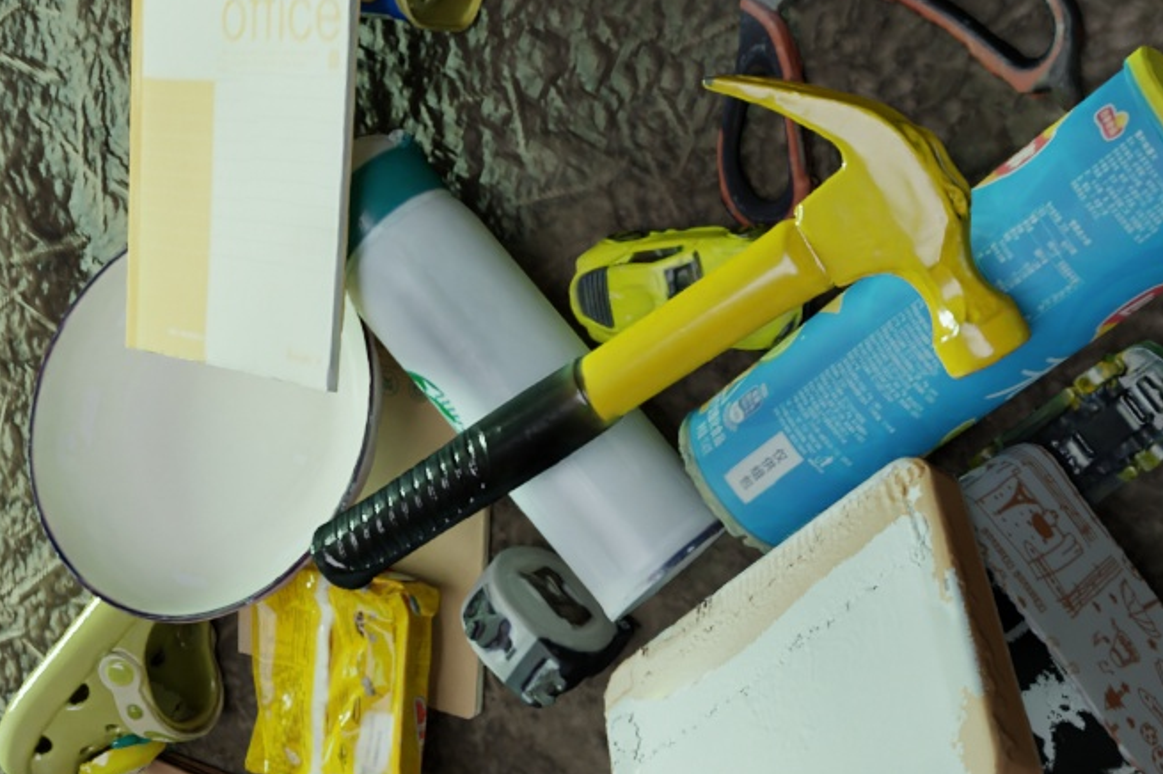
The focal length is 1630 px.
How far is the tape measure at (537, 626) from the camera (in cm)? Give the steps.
Opposite edges: (490, 561), (609, 666)
Physical size across the line of sight ≈ 6.9 cm
Size in pixels = sqrt((609 - 490)^2 + (666 - 561)^2) = 159 px
Depth = focal length * physical size / size in pixels = 1630 * 6.9 / 159 = 70.7 cm
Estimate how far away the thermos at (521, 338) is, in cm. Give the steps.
Opposite edges: (356, 142), (701, 552)
Physical size across the line of sight ≈ 22.3 cm
Size in pixels = sqrt((701 - 356)^2 + (552 - 142)^2) = 536 px
Depth = focal length * physical size / size in pixels = 1630 * 22.3 / 536 = 67.8 cm
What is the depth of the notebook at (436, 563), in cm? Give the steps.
Opposite edges: (375, 344), (474, 717)
Physical size across the line of sight ≈ 18.4 cm
Size in pixels = sqrt((474 - 375)^2 + (717 - 344)^2) = 386 px
Depth = focal length * physical size / size in pixels = 1630 * 18.4 / 386 = 77.7 cm
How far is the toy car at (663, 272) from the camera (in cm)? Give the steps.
Opposite edges: (567, 290), (803, 305)
Physical size across the line of sight ≈ 9.3 cm
Size in pixels = sqrt((803 - 567)^2 + (305 - 290)^2) = 236 px
Depth = focal length * physical size / size in pixels = 1630 * 9.3 / 236 = 64.2 cm
